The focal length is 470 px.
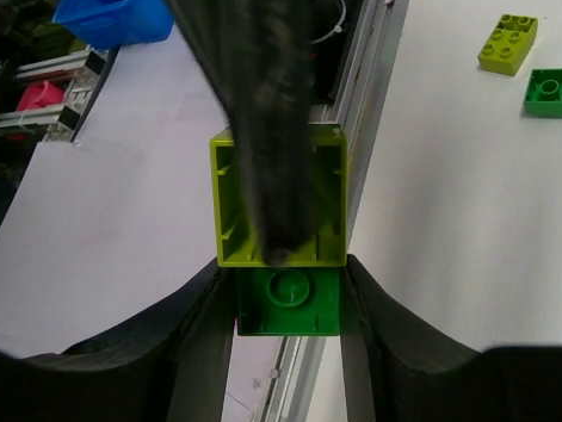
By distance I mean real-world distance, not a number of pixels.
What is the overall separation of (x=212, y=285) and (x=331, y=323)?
39mm

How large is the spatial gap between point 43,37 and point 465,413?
329.5cm

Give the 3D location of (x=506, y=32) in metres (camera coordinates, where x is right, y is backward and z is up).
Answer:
(0.197, -0.394, 0.156)

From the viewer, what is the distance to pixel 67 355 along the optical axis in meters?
0.072

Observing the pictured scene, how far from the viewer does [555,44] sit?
1.260 ft

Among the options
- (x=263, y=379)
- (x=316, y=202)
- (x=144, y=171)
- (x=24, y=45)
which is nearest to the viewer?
(x=316, y=202)

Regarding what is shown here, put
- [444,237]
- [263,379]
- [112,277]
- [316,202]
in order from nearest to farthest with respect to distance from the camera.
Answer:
1. [316,202]
2. [444,237]
3. [263,379]
4. [112,277]

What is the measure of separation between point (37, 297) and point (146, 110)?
0.305 metres

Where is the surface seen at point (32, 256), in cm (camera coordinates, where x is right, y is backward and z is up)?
(-37.0, -71.6, -6.9)

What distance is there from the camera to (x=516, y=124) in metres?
0.376

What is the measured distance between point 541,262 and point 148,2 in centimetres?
66.0

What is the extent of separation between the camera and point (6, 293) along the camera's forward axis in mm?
712

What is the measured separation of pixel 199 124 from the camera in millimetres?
614

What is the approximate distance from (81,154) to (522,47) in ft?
2.113

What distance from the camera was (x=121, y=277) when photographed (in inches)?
22.92

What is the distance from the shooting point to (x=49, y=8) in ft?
9.509

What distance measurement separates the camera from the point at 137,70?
767 millimetres

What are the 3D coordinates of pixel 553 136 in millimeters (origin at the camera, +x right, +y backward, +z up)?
(215, -356, 59)

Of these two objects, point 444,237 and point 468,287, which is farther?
point 444,237

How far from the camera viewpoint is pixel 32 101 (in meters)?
0.885

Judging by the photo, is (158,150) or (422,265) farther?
(158,150)

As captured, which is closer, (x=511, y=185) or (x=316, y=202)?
(x=316, y=202)

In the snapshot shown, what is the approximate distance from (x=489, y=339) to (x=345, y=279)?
25.3 cm
